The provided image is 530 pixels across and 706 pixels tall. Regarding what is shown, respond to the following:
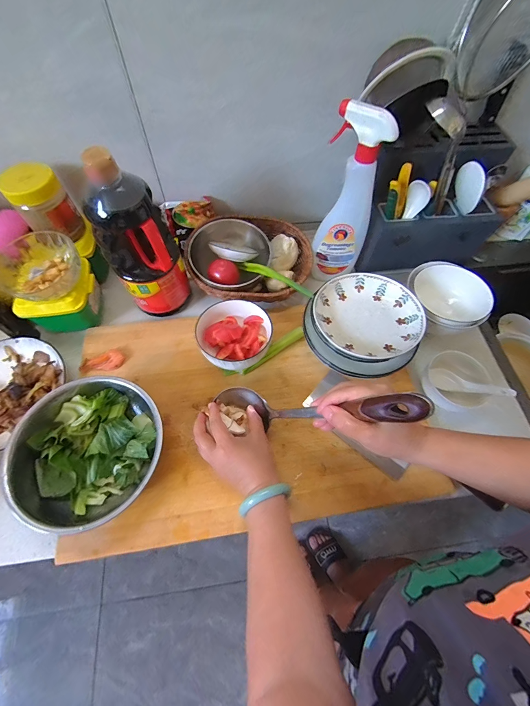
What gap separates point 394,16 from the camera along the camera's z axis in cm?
40.7

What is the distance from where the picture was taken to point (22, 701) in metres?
0.89

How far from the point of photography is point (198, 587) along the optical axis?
1.02 m

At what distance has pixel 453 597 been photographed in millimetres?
214

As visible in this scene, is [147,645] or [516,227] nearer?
[516,227]

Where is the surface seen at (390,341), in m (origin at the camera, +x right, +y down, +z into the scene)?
(0.209, -0.019, 0.499)

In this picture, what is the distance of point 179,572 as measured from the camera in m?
1.04

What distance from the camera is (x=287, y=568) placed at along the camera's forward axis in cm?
31.9

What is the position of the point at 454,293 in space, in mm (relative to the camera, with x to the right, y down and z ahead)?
(372, -118, 592)

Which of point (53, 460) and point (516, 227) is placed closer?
point (53, 460)

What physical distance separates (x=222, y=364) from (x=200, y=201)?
34.0 centimetres

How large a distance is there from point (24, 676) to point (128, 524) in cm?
105.8

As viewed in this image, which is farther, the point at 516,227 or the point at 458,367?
the point at 516,227

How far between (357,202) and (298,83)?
0.20 meters

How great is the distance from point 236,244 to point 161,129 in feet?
0.71

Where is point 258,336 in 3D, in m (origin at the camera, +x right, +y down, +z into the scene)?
(-0.011, -0.029, 0.526)

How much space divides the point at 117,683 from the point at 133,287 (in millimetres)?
1185

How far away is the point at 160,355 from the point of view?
53.8 cm

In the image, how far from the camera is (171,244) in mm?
493

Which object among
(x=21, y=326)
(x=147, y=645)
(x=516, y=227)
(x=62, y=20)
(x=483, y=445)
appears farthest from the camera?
(x=147, y=645)

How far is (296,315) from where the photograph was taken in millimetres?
572

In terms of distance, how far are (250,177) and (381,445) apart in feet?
1.85

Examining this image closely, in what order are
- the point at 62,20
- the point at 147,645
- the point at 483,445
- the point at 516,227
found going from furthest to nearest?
the point at 147,645
the point at 516,227
the point at 62,20
the point at 483,445
